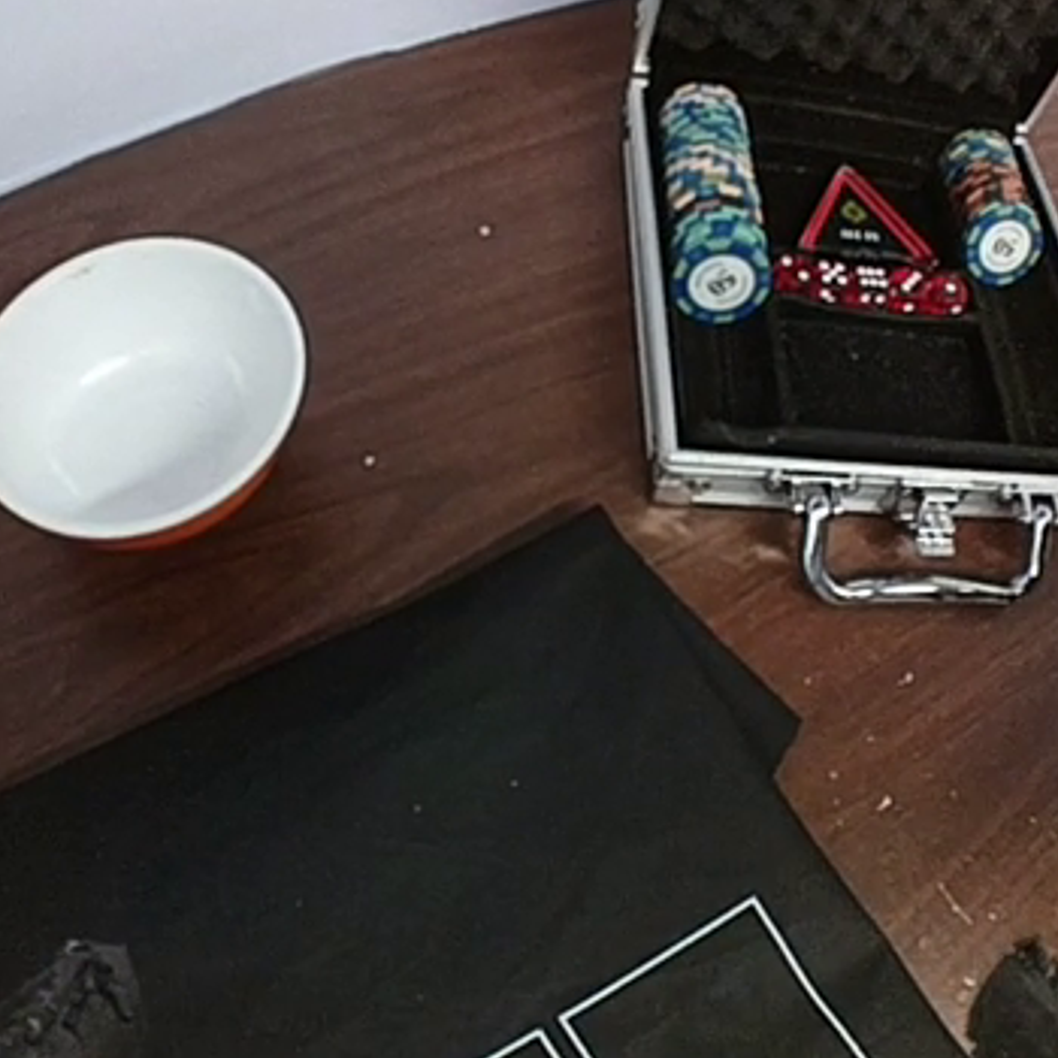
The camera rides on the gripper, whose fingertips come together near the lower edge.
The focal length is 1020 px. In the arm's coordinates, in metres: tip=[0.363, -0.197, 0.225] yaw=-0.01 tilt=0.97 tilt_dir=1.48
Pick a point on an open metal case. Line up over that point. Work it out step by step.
Open metal case: at (884, 397)
Spot straight below the gripper: (483, 1035)
Gap right in the image ≈ 0.152 m
Gap up in the image ≈ 0.236 m
Image right, in the arm's axes = (cos(yaw), sin(yaw)) = (cos(-0.01), sin(-0.01)) = (1.000, -0.010)
Image up, in the arm's axes = (-sin(yaw), cos(yaw)) = (0.010, 1.000)
Move = gap right × image right + gap up × image up = 0.152 × (1.000, -0.010) + 0.236 × (0.010, 1.000) = (0.154, 0.234) m
Goal = tip + move = (0.363, -0.197) + (0.154, 0.234) = (0.517, 0.037) m
Distance to move = √(0.154² + 0.234²) = 0.280 m
Lined up to begin with (within 0.02 m)? 0.280 ≥ 0.02, so no
